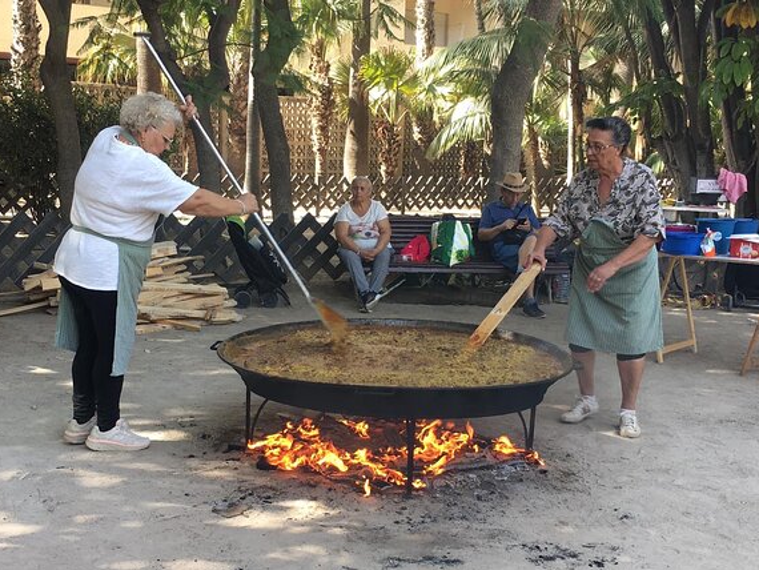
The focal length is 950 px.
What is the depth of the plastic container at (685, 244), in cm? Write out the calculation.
Edge pixels: (662, 242), (701, 244)
Actual span ~ 28.6 cm
Span in pixels = sqrt((701 - 662)**2 + (244 - 242)**2) = 39 px
Distance from the camera = focal length * actual span / span in pixels = 950 * 28.6 / 39 = 696.7 cm
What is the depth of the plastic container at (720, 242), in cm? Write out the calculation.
Edge pixels: (696, 226), (735, 226)
Actual span ~ 28.4 cm
Span in pixels = 735 - 696 = 39 px
Distance from the camera = focal length * actual span / span in pixels = 950 * 28.4 / 39 = 691.8 cm
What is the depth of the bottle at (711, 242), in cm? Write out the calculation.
Edge pixels: (713, 230), (706, 257)
Actual span ~ 19.8 cm
Span in pixels = sqrt((713 - 706)**2 + (257 - 230)**2) = 28 px
Distance from the camera = focal length * actual span / span in pixels = 950 * 19.8 / 28 = 671.8 cm
